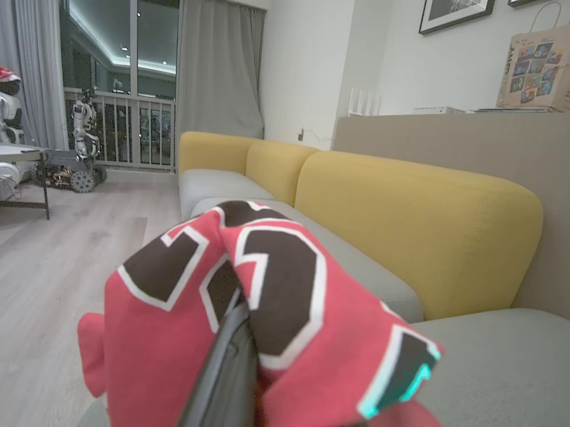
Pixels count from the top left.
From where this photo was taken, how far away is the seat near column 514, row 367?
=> 1.7 ft
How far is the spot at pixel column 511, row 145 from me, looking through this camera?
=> 3.2 ft
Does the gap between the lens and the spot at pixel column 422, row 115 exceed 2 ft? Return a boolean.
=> true
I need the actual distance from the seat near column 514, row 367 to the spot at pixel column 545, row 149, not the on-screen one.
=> 2.2 ft
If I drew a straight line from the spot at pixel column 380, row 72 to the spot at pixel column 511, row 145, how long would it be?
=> 4.3 ft
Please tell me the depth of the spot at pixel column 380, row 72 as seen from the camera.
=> 6.7 ft
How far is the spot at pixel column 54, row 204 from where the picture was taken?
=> 7.3 ft
